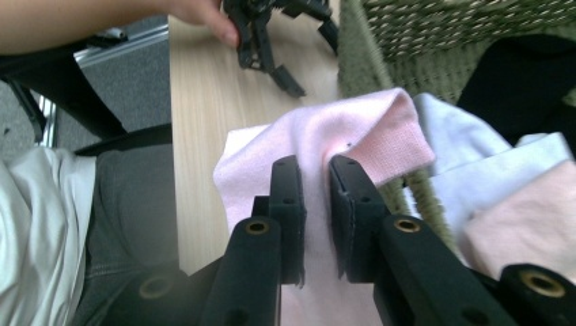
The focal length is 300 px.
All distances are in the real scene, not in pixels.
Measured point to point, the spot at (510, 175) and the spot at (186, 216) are 284 millimetres apart.
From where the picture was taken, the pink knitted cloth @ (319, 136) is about 108 millimetres away.
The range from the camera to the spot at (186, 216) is 293 millimetres.
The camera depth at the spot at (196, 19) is 299 millimetres.
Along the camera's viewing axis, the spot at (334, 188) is 92 millimetres out.
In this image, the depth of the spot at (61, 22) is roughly 321 millimetres.
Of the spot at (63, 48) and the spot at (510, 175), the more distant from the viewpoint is the spot at (63, 48).
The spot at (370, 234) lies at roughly 77 millimetres from the camera.
